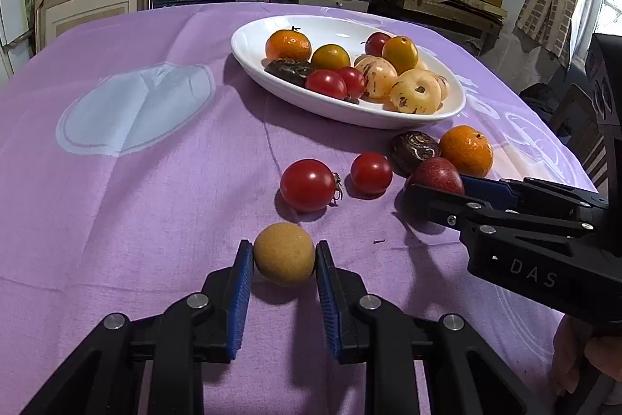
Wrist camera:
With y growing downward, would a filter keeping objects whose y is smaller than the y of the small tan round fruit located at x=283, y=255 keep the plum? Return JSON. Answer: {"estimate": "yes"}
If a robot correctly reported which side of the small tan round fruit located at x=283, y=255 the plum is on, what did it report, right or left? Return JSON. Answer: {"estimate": "right"}
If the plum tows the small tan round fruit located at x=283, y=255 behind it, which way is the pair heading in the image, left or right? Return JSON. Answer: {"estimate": "right"}
